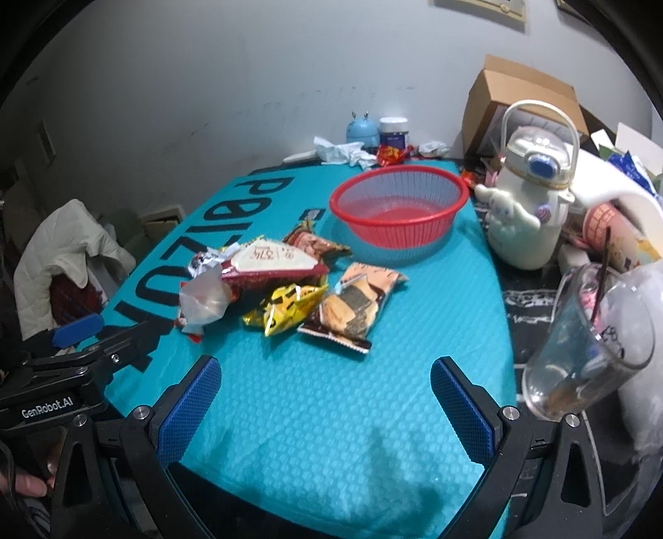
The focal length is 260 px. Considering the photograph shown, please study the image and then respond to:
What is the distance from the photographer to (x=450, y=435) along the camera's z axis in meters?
0.146

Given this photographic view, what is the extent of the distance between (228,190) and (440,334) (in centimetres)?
59.9

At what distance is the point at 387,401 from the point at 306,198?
38.5 cm

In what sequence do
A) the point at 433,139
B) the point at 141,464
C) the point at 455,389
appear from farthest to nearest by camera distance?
1. the point at 433,139
2. the point at 455,389
3. the point at 141,464

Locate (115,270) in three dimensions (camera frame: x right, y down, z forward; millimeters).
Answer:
(-714, -42, 650)

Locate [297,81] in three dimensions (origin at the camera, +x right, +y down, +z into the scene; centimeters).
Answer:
(-7.3, -52.4, 50.8)

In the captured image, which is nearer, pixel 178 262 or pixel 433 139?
pixel 178 262

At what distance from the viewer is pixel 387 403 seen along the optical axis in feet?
0.584

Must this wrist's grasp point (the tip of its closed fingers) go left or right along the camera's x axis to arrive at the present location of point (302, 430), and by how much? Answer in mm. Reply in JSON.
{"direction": "left", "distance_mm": 19}

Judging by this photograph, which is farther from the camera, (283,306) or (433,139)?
(433,139)

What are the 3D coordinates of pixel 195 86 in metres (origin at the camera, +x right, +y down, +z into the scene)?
(-0.409, -0.618, 0.548)

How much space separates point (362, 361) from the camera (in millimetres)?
210

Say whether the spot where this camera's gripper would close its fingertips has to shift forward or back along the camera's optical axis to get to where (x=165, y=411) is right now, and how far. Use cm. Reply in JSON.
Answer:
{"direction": "back", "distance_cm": 6.6}

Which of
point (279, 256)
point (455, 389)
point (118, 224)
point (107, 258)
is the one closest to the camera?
point (455, 389)

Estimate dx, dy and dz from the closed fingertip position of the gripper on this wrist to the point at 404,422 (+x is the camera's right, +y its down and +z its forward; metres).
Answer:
(0.057, 0.066, 0.034)

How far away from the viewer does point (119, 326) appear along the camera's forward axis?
0.299 meters

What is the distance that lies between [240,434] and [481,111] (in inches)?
23.00

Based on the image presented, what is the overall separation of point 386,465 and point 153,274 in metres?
0.450

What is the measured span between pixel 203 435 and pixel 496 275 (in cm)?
33.3

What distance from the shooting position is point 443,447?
0.141m

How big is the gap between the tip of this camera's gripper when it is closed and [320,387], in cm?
8.7

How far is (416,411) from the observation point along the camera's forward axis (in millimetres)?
167

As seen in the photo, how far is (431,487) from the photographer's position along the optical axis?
0.122m

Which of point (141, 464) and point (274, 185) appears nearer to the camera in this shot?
point (141, 464)

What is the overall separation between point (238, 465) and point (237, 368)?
0.096 m

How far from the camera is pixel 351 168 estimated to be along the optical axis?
52.9 cm

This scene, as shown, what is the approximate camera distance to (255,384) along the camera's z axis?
21.3 centimetres
